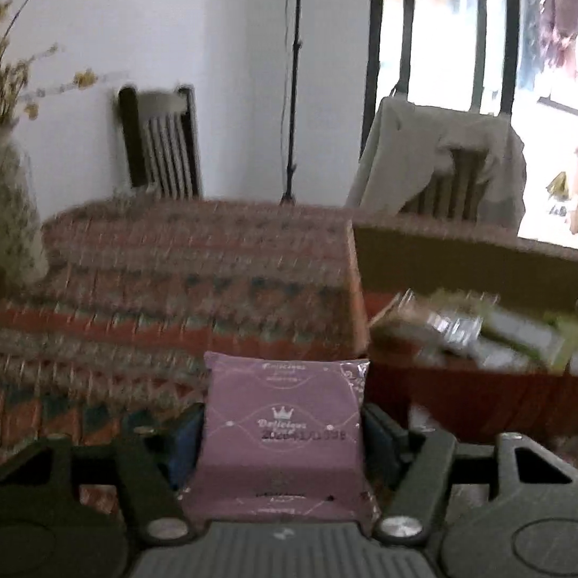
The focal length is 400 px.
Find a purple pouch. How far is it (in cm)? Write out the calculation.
Position in the image: (281, 453)
Opposite edges: (203, 438), (361, 442)
Size in pixels = sqrt((361 - 203)^2 + (442 - 438)^2) = 158 px
Real size ≈ 5.4 cm
Distance from the camera = focal length * real size / size in pixels = 400 * 5.4 / 158 = 13.7 cm
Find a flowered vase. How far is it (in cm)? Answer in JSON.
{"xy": [5, 188], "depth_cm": 33.8}
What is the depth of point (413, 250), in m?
0.403
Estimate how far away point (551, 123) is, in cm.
281.4
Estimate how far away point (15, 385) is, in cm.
26.2
